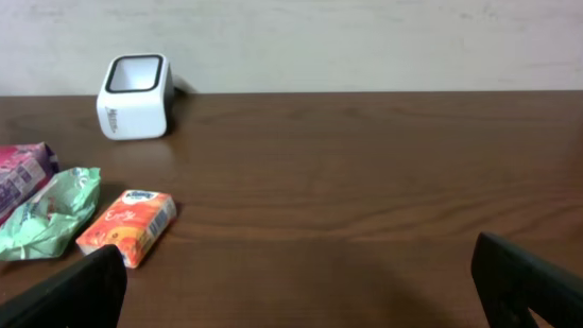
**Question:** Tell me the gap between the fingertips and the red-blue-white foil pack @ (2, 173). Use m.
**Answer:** It measures 0.351 metres.

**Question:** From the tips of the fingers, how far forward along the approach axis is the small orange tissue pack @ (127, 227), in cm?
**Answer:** About 16.6 centimetres, forward only.

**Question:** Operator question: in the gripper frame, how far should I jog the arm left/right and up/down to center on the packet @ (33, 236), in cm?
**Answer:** To center the packet @ (33, 236) on the tool axis, the gripper moves 21.3 centimetres left and 11.3 centimetres down.

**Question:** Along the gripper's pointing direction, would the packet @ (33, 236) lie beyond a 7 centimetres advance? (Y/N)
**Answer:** Y.

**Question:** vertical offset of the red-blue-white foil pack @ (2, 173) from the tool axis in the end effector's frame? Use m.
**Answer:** In the gripper frame, the vertical correction needed to align with the red-blue-white foil pack @ (2, 173) is 0.086 metres down.

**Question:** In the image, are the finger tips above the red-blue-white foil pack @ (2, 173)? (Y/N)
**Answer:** N.

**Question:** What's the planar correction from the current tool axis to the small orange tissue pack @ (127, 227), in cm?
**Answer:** To line the gripper up with the small orange tissue pack @ (127, 227) in its own frame, it should move 14.1 centimetres left and 11.6 centimetres down.

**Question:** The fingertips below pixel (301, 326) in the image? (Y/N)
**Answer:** N.

